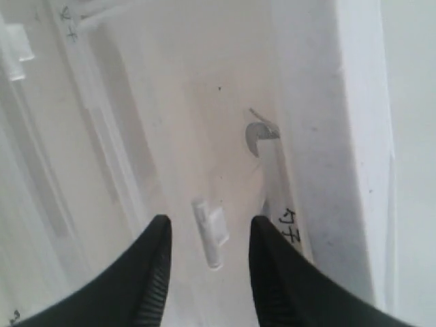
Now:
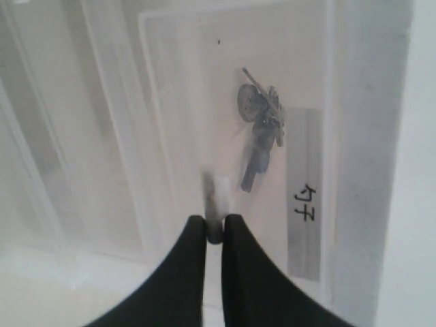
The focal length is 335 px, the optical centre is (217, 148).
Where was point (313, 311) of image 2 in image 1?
on the gripper
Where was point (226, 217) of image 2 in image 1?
on the gripper
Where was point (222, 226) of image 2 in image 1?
on the gripper
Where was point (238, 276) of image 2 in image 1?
on the gripper
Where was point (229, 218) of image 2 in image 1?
on the gripper
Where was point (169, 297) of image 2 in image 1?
on the gripper
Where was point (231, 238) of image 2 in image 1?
on the gripper
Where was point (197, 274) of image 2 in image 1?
on the gripper
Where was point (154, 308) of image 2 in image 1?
on the gripper
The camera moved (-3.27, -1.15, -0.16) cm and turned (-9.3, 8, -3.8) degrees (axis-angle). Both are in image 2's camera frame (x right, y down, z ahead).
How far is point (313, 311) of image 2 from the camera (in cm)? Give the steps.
In image 1: it moves with the camera, so can't triangulate
Depth ≈ 6.5 cm
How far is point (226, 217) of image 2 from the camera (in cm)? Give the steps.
In image 1: it moves with the camera, so can't triangulate
Depth ≈ 11.4 cm
